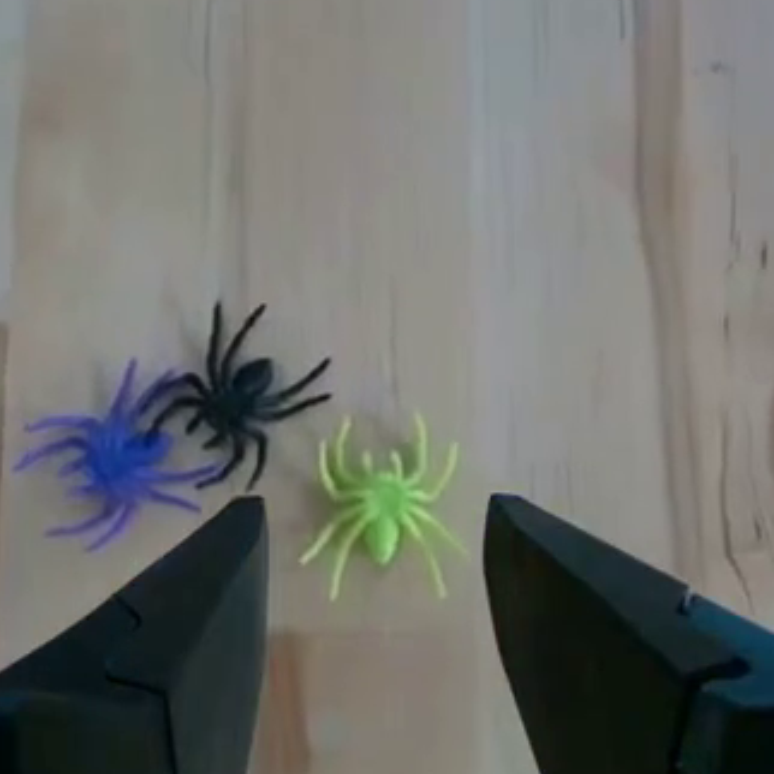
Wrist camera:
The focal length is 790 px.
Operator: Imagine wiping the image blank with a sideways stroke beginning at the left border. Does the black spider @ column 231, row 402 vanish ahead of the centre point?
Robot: yes
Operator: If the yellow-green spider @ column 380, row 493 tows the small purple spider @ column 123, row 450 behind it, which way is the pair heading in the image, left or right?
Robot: right
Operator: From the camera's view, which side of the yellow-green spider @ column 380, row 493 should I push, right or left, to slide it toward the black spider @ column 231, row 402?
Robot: right
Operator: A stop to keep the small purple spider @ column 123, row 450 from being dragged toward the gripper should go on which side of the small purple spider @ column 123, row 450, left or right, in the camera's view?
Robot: right
